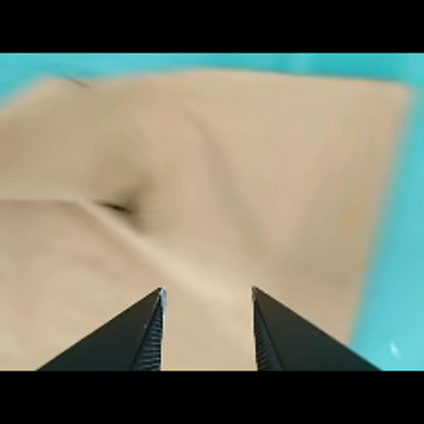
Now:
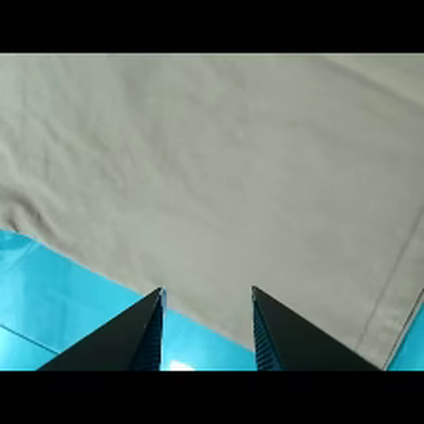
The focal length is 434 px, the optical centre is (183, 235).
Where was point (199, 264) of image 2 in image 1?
out of view
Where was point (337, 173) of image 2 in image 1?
out of view
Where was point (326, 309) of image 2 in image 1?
out of view
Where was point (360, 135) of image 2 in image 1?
out of view
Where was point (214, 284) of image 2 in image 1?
out of view
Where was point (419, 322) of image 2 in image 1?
out of view
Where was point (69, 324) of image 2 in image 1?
out of view
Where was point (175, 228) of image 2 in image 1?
out of view
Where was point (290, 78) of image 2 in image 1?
out of view
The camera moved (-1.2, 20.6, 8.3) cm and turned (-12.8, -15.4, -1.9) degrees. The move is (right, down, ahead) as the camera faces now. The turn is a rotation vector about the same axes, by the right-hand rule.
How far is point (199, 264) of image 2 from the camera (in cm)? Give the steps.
Match in image 1: out of view, so can't triangulate
Depth: about 34.3 cm
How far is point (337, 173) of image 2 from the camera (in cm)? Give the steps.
Match in image 1: out of view, so can't triangulate
Depth: about 27.5 cm
